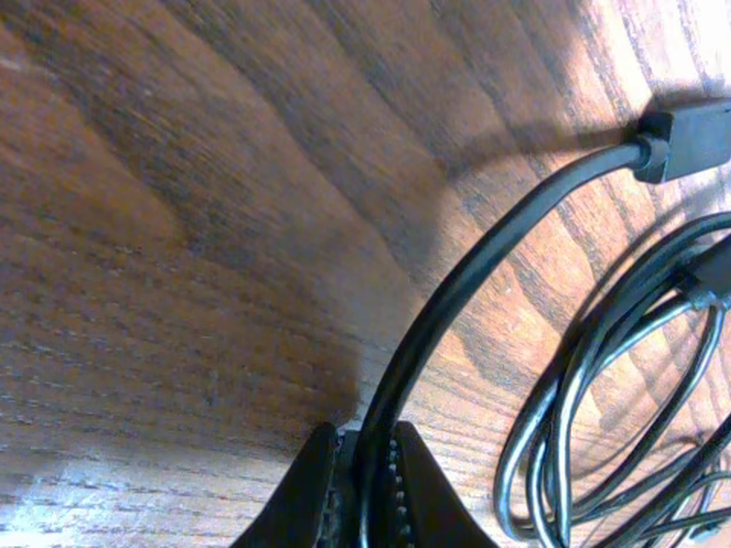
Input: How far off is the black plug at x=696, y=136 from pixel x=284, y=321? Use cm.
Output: ~9.7cm
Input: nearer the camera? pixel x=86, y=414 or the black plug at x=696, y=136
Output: pixel x=86, y=414
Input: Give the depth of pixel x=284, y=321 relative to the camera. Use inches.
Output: ~3.0in
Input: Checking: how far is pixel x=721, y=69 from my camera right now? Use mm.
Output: ~110mm
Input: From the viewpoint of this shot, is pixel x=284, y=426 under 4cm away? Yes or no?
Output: no
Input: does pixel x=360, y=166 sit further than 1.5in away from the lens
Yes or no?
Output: yes
